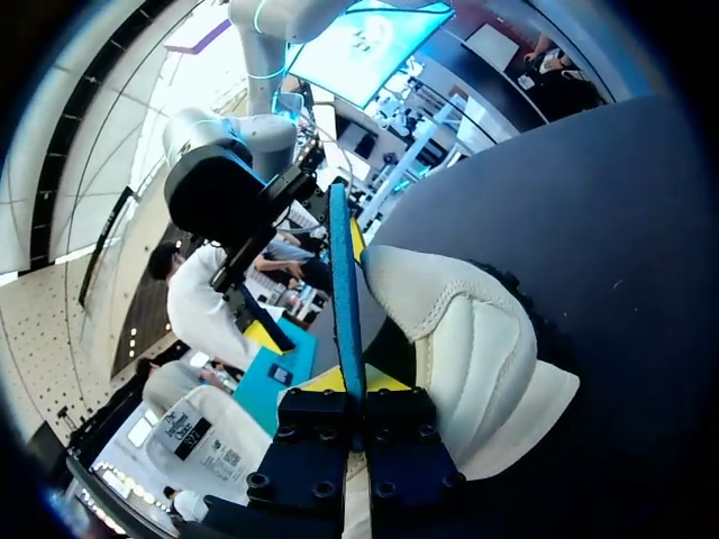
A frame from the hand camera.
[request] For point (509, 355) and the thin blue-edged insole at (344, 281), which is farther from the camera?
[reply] The thin blue-edged insole at (344, 281)
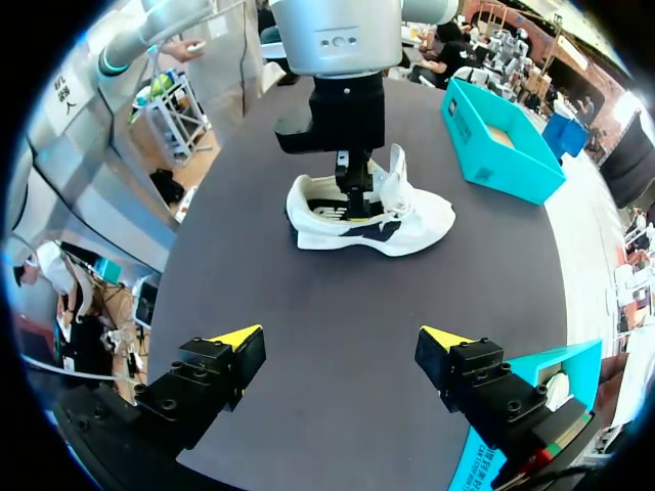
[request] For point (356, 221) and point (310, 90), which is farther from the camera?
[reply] Point (310, 90)
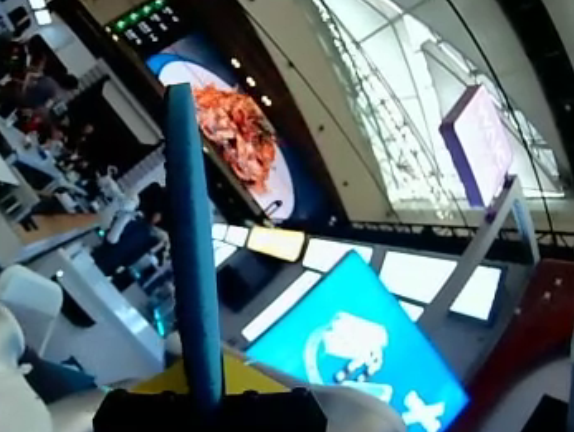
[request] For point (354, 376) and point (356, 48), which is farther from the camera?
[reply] Point (356, 48)
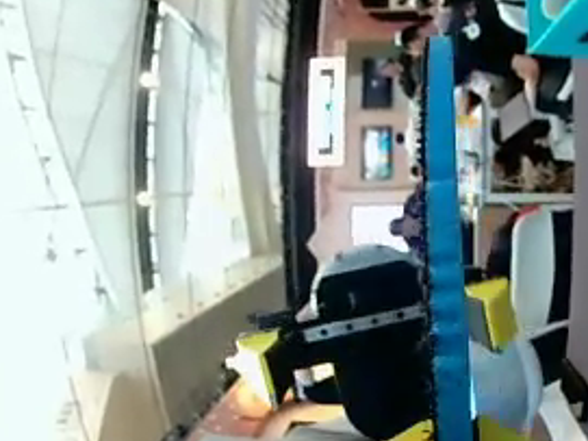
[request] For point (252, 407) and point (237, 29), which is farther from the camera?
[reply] Point (237, 29)
